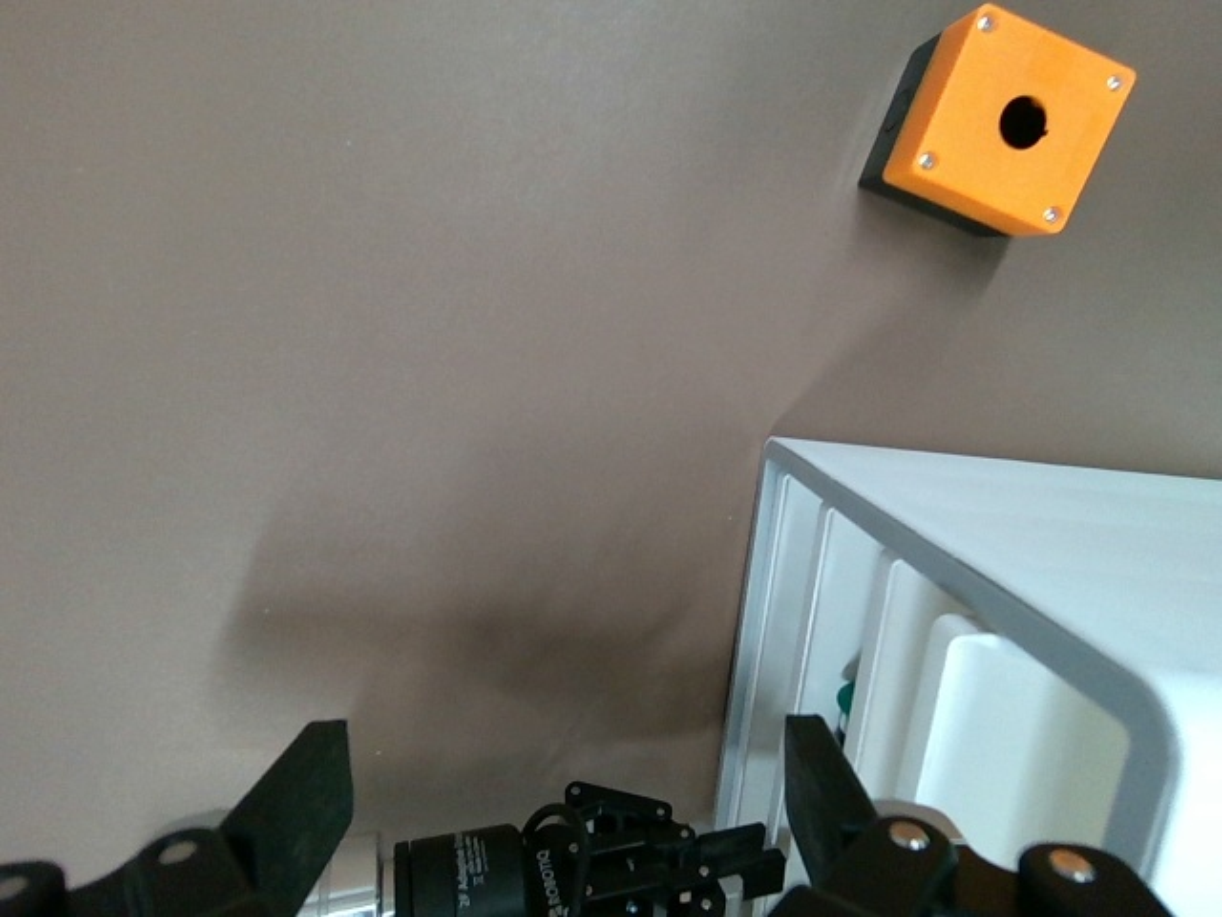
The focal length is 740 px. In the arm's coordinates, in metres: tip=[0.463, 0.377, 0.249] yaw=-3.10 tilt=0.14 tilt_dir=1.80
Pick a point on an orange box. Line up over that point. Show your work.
Orange box: at (1003, 113)
Spot straight below the gripper: (578, 456)
Error right in the picture ≈ 0.190 m
Error up in the picture ≈ 0.163 m
Picture right, in the arm's axes = (cos(yaw), sin(yaw)) = (cos(-3.10), sin(-3.10)) = (-0.999, -0.042)
Picture up, in the arm's axes = (-sin(yaw), cos(yaw)) = (0.042, -0.999)
Move = error right · picture right + error up · picture up = 0.190 · (-0.999, -0.042) + 0.163 · (0.042, -0.999) = (-0.183, -0.171) m
Target = tip + move = (0.463, 0.377) + (-0.183, -0.171) = (0.280, 0.206) m
Length of the move = √((-0.183)² + (-0.171)²) = 0.250 m
Lined up already (within 0.02 m)? 0.250 ≥ 0.02, so no
